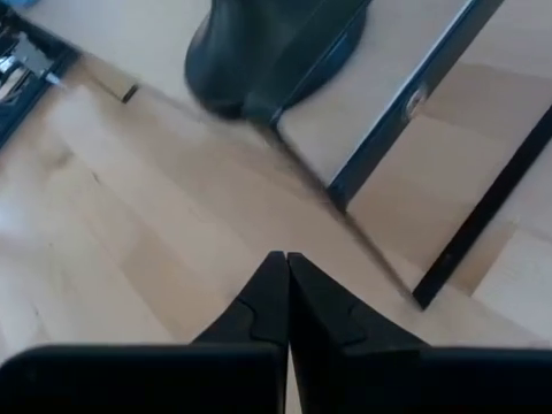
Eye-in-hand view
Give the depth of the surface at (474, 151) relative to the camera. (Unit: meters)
0.24 meters

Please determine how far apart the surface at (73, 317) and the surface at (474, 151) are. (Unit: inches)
14 inches

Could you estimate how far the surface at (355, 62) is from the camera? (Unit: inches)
4 inches

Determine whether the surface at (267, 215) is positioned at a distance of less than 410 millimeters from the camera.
yes

